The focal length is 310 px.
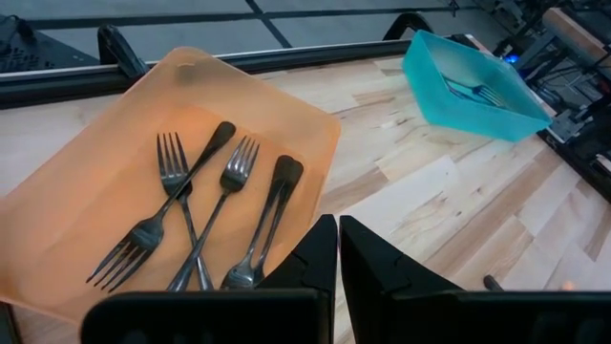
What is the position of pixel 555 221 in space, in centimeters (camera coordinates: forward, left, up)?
(50.5, -40.7, -7.6)

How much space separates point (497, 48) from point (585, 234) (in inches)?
103.41

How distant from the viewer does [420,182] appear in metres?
0.434

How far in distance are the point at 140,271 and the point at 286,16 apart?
7.445 ft

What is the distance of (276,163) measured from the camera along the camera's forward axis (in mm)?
355

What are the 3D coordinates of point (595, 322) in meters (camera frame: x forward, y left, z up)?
(0.036, -0.033, -0.017)

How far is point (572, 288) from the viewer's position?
42.8 centimetres

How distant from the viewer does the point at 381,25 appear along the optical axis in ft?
8.833

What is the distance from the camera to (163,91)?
31.5 centimetres

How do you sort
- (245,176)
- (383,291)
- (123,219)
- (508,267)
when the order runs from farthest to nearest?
(508,267) → (245,176) → (123,219) → (383,291)

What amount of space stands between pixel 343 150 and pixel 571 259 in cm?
39.2

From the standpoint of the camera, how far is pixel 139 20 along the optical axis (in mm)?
1595

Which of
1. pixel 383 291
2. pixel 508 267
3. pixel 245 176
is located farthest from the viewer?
pixel 508 267

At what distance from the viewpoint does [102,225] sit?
0.839ft

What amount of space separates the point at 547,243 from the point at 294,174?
0.409m

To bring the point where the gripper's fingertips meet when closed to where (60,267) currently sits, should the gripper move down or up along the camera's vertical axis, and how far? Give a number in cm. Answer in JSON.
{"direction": "down", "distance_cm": 5.0}

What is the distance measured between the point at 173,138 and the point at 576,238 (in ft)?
2.045

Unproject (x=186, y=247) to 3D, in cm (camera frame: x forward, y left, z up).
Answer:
(27.1, 10.7, -6.3)

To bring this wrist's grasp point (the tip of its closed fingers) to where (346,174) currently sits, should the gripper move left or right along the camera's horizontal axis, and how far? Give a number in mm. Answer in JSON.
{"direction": "right", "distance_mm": 37}

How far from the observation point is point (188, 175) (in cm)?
30.5

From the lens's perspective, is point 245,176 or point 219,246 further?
point 245,176

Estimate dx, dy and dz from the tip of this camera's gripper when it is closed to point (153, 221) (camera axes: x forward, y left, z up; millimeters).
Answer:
(159, 146, -21)

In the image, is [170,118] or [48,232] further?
[170,118]

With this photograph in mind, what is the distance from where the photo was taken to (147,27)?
62.40 inches

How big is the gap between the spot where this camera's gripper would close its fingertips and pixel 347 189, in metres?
0.269

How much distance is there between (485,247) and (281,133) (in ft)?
1.011

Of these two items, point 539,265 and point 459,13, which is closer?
point 539,265
